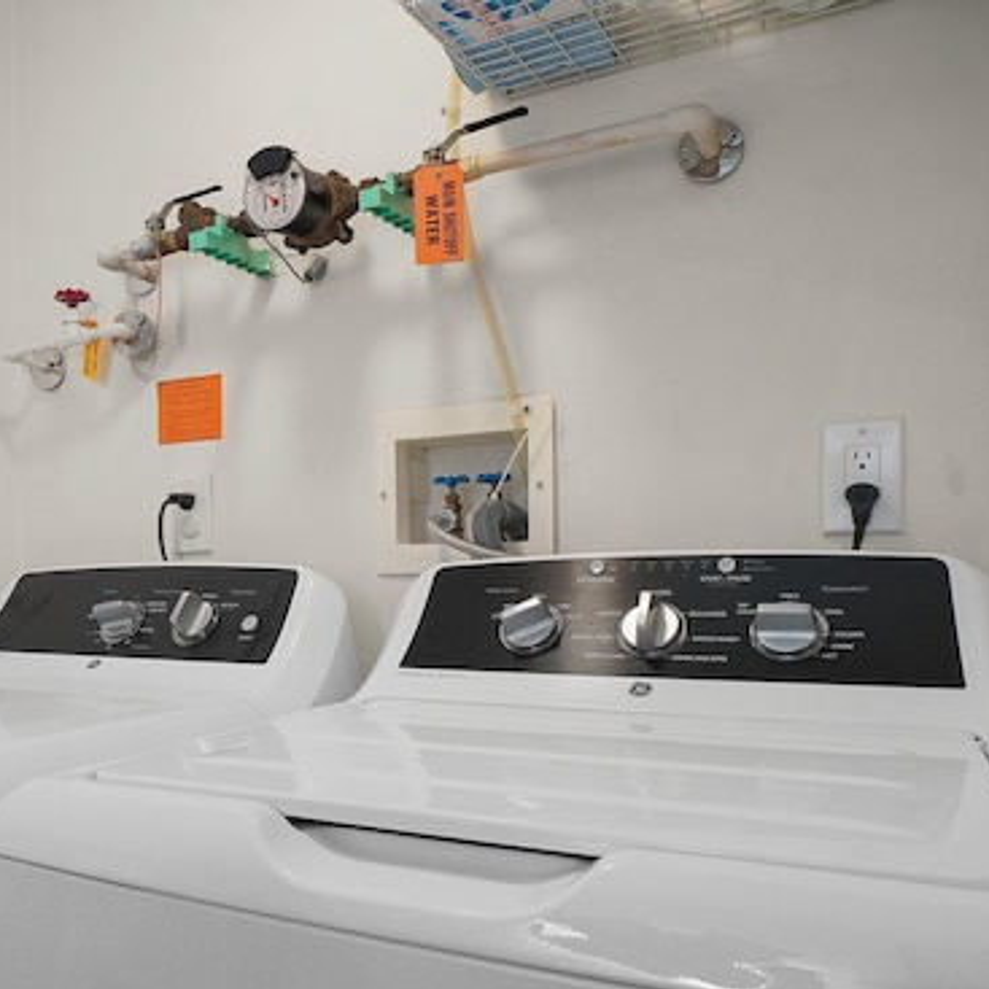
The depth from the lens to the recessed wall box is 142 centimetres.
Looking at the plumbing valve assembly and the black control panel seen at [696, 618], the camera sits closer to the black control panel.
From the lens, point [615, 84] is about 128 centimetres away.
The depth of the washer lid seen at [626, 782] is 75 centimetres.
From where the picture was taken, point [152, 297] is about 165 centimetres away.
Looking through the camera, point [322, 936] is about 65 centimetres away.
